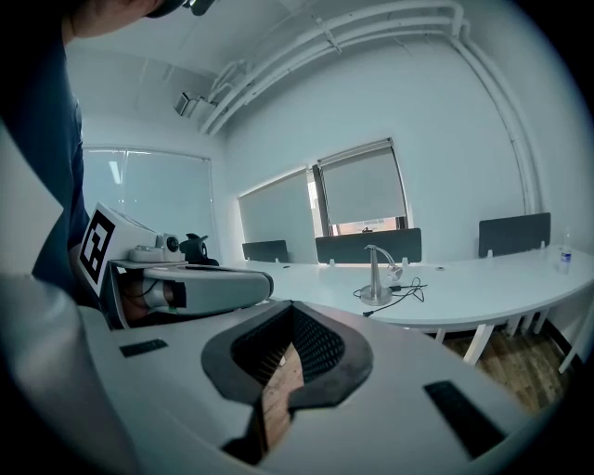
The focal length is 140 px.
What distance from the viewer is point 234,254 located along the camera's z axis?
2070 millimetres

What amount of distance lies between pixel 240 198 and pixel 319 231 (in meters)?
1.394

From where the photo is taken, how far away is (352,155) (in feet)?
3.811

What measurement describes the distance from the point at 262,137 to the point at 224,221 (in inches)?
51.33

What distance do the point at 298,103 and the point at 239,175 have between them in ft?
4.009

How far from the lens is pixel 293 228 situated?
157.9 cm

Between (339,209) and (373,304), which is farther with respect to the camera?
(339,209)

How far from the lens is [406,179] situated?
2.675 feet

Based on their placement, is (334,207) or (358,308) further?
(334,207)

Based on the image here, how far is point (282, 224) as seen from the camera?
1.665 meters

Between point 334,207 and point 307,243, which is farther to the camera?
point 307,243

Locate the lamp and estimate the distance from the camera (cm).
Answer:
(376, 276), 55.5 cm

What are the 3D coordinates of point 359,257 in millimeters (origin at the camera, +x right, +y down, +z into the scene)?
(487, 177, 1017)

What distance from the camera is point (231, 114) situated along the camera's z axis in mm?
1491

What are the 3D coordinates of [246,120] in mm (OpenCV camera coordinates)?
(-757, -1745, 1732)

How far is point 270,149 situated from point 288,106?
1.901ft

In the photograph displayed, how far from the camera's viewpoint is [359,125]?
952 millimetres

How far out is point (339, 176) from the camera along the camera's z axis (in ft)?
4.204
